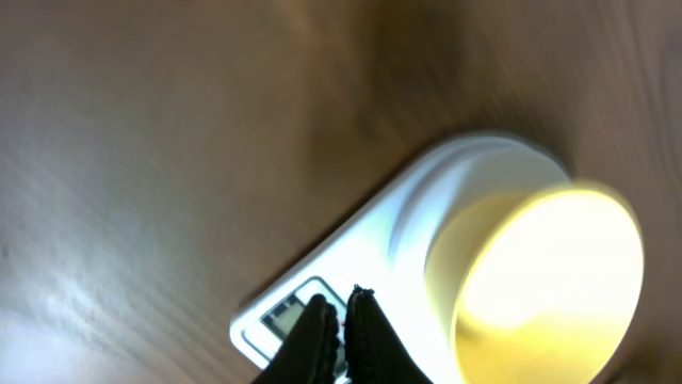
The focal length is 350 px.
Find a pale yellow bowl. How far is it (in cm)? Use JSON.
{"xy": [536, 261], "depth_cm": 20.7}
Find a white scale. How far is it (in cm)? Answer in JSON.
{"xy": [476, 166], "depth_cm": 19.2}
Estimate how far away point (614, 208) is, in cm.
16.3
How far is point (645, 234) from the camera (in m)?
0.306
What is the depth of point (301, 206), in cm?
20.2
